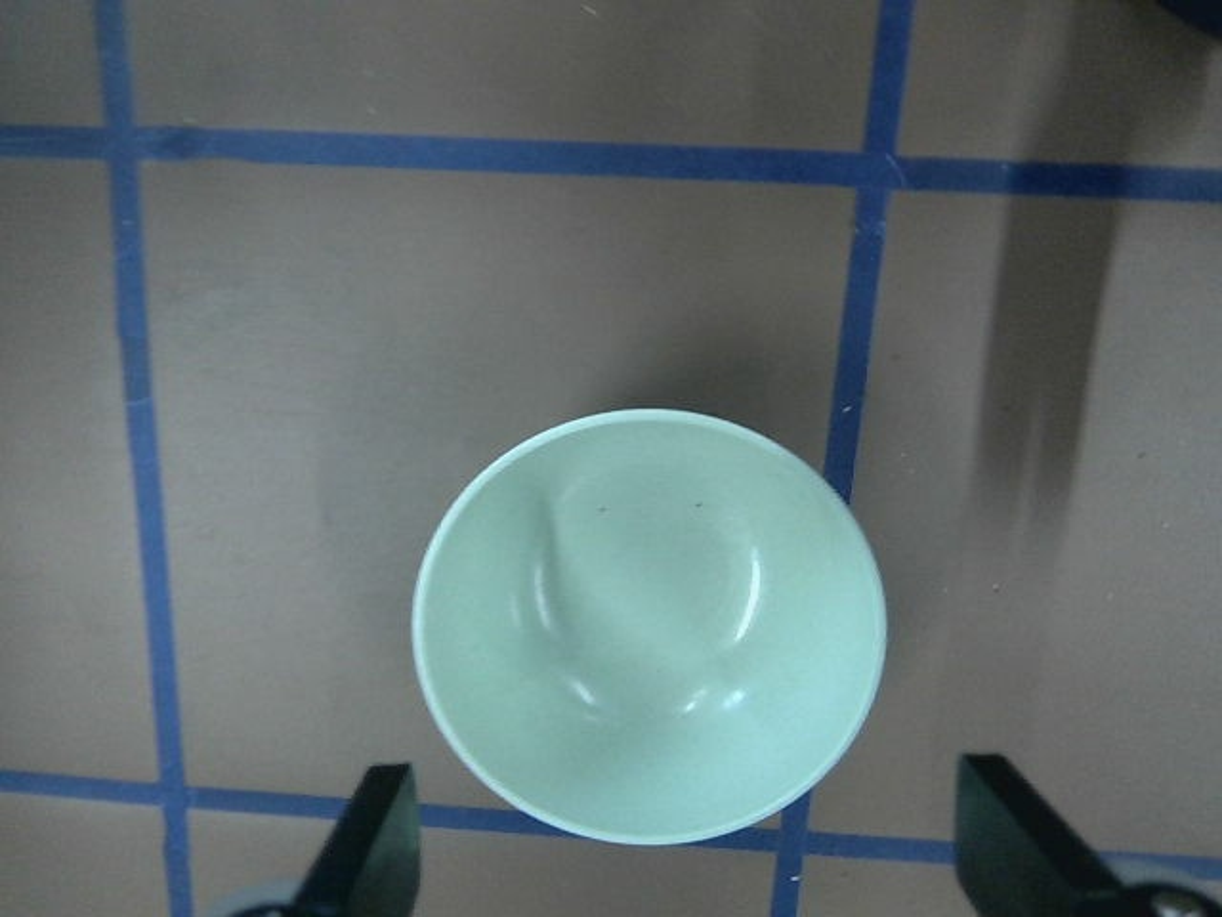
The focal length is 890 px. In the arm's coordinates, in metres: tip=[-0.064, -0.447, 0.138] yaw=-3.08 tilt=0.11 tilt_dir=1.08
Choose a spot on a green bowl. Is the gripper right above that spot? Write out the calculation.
Green bowl: at (652, 619)
Spot straight below the gripper: (677, 549)
Gap right in the image ≈ -0.010 m
Gap up in the image ≈ -0.025 m
Image right, in the arm's axes = (cos(yaw), sin(yaw)) = (cos(-3.08), sin(-3.08)) = (-0.998, -0.062)
Image up, in the arm's axes = (-sin(yaw), cos(yaw)) = (0.062, -0.998)
Move = gap right × image right + gap up × image up = -0.010 × (-0.998, -0.062) + (-0.025) × (0.062, -0.998) = (0.008, 0.026) m
New position = tip + move = (-0.064, -0.447) + (0.008, 0.026) = (-0.056, -0.421) m
Distance to move = √(0.008² + 0.026²) = 0.027 m
Lined up (within 0.02 m)? 0.027 ≥ 0.02, so no
